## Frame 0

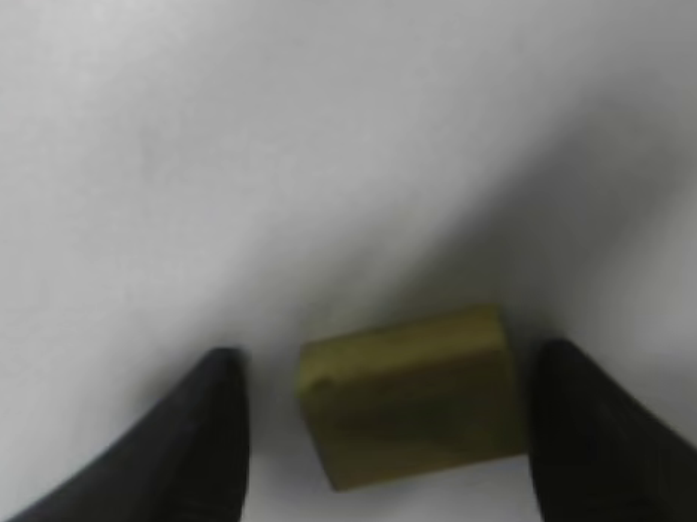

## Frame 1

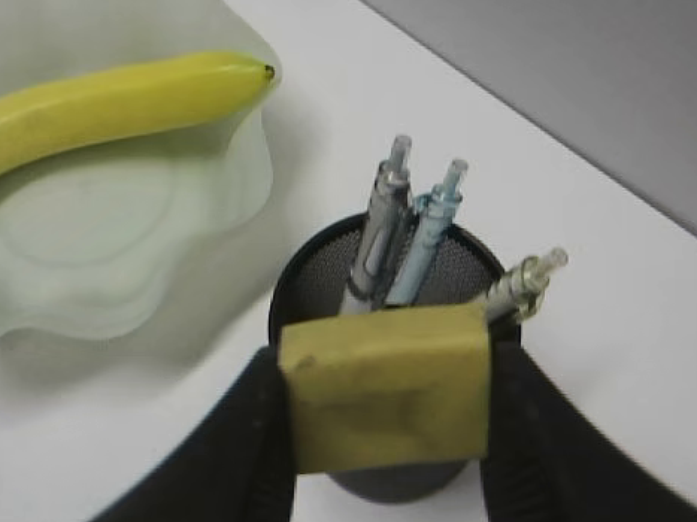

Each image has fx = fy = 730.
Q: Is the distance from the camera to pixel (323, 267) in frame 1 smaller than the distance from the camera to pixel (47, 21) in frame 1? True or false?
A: true
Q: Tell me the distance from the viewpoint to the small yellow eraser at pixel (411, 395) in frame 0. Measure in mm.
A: roughly 107 mm
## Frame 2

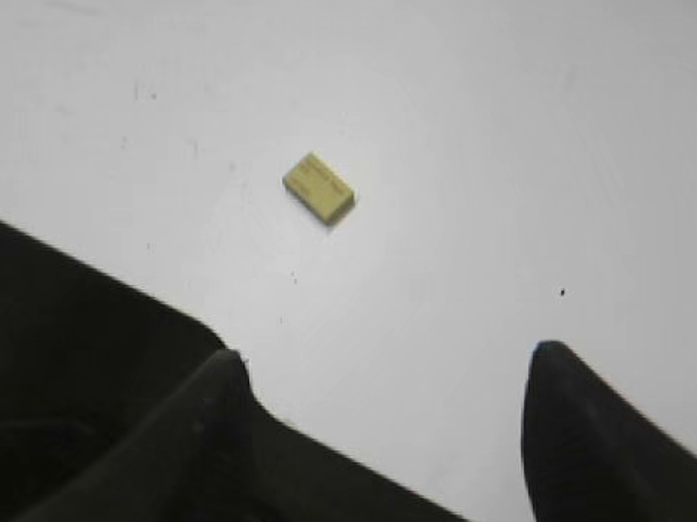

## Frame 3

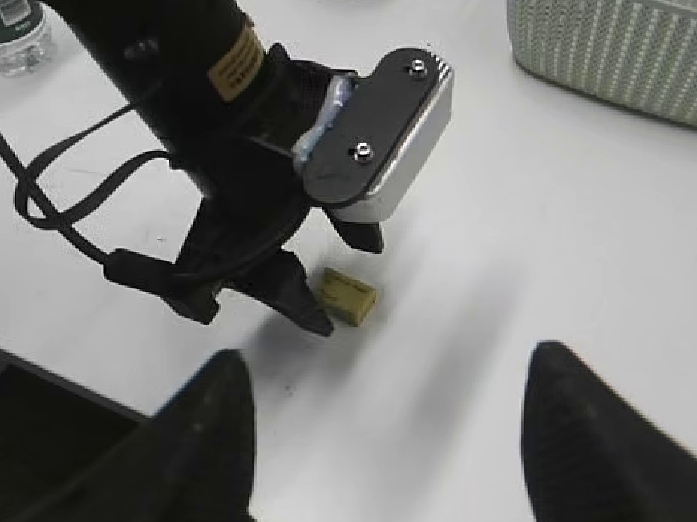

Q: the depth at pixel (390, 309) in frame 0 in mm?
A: roughly 114 mm
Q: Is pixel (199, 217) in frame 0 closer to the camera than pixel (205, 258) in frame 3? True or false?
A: true
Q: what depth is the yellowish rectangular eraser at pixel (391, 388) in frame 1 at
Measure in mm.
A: roughly 109 mm
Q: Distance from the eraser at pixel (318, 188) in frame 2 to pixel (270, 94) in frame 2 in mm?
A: roughly 67 mm
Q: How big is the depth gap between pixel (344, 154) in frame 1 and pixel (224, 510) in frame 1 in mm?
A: roughly 304 mm
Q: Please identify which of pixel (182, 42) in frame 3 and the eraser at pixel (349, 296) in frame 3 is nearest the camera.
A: pixel (182, 42) in frame 3
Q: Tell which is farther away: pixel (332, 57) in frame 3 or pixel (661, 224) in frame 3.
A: pixel (332, 57) in frame 3
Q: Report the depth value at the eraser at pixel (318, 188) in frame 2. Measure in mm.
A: roughly 370 mm
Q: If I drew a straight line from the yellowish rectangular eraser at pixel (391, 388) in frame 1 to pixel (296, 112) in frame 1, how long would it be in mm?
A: roughly 304 mm
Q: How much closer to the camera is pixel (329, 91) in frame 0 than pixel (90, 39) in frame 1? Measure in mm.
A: 295 mm
